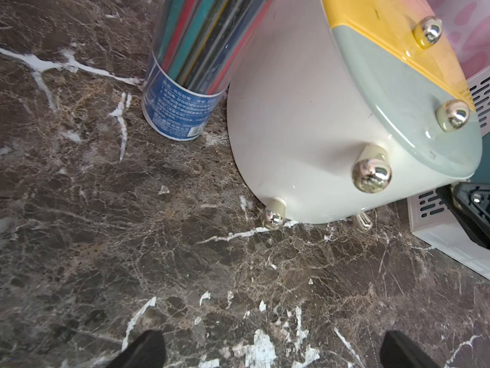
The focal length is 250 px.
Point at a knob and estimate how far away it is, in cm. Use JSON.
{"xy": [429, 28], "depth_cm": 19.4}
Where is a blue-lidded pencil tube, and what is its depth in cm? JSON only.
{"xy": [214, 9], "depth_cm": 15.2}
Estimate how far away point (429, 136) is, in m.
0.174
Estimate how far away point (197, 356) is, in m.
0.212
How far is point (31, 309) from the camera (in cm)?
16.9
